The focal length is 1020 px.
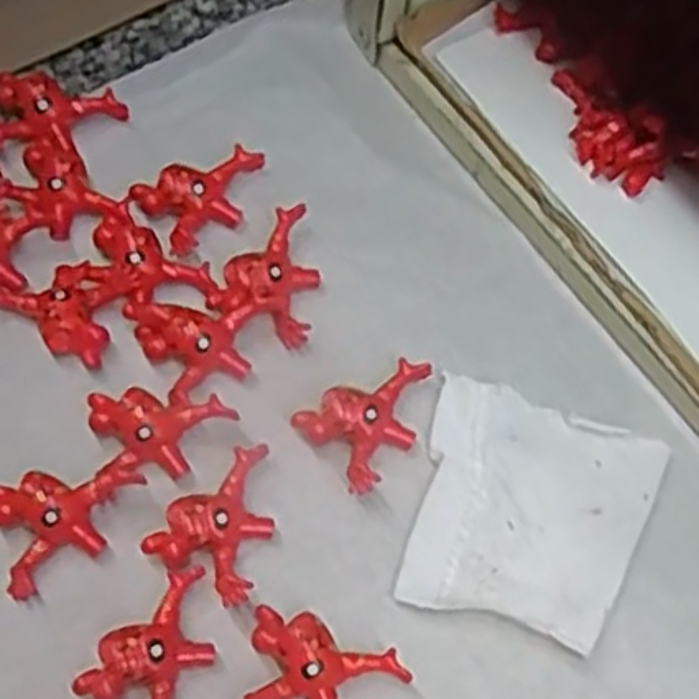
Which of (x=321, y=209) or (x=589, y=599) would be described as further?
(x=321, y=209)

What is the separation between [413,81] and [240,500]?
17.5 cm

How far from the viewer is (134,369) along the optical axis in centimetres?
33.8

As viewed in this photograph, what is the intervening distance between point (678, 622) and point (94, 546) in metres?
0.18

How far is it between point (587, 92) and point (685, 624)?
0.19 m

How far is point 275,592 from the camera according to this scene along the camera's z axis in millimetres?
307

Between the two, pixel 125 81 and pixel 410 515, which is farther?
pixel 125 81

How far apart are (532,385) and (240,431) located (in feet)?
0.32

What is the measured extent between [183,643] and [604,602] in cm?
12.6

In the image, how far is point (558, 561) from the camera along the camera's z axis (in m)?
0.31

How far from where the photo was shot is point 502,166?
0.37 meters

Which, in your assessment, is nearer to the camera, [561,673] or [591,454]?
[561,673]

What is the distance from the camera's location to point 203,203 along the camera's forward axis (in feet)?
1.18

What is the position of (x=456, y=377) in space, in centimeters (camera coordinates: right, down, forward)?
(3.6, 1.0, 33.9)

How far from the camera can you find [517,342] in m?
0.35

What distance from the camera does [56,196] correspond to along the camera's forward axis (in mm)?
355

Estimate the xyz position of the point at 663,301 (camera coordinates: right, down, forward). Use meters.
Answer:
(0.106, -0.016, 0.343)

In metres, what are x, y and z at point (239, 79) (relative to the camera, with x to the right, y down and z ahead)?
(-0.040, -0.099, 0.386)

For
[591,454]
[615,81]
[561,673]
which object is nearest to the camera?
[561,673]

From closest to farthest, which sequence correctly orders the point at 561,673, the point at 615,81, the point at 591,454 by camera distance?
the point at 561,673
the point at 591,454
the point at 615,81

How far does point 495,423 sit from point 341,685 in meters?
0.10

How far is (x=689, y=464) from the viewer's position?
331 mm

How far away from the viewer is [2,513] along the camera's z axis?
12.04 inches
